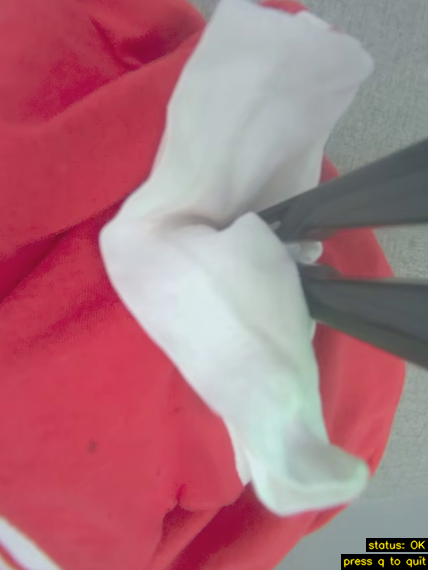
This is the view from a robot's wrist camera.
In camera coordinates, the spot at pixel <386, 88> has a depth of 12.6 centimeters.
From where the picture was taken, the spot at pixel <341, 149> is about 12.9 centimeters away.
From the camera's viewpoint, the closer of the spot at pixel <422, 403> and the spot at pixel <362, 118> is the spot at pixel <362, 118>.
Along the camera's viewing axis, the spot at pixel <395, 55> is 12.2 centimeters out.
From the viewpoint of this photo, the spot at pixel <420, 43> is 12.3 centimeters away.
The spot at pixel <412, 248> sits 15.2 centimeters from the camera.
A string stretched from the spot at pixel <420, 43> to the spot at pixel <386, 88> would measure 2.6 centimeters.
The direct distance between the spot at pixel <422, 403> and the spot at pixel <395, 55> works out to 17.5 centimeters.
